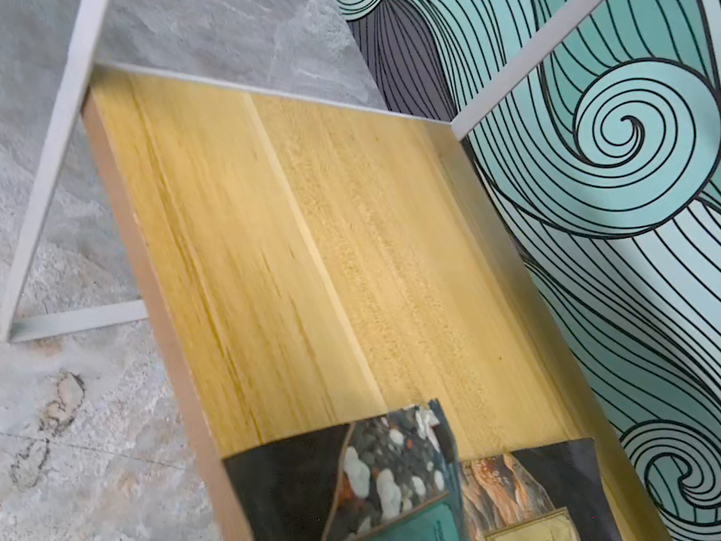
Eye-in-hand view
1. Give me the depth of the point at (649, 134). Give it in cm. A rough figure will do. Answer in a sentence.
The scene depth at the point at (649, 134) is 48 centimetres.
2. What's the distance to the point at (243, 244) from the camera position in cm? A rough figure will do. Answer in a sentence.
Seen from the camera, the point at (243, 244) lies at a depth of 14 centimetres.
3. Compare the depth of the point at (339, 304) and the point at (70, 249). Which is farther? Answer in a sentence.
When the point at (339, 304) and the point at (70, 249) are compared by camera distance, the farther is the point at (70, 249).
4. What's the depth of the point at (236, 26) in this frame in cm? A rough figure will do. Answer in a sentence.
Measured from the camera, the point at (236, 26) is 48 centimetres away.
